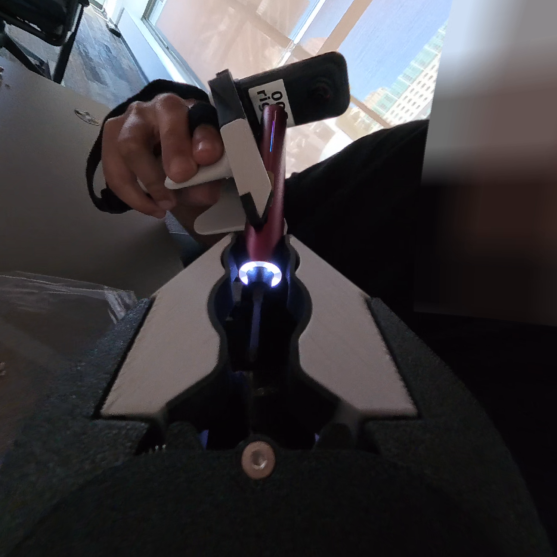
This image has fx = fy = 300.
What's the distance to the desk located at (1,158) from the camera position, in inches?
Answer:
10.6 in.
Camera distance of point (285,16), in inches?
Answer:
92.0 in.
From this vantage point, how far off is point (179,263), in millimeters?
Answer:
346 mm.
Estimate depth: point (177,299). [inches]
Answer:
3.6 in.
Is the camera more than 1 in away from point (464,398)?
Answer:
Yes.
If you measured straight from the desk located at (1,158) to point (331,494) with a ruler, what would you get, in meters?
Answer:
0.384 m.
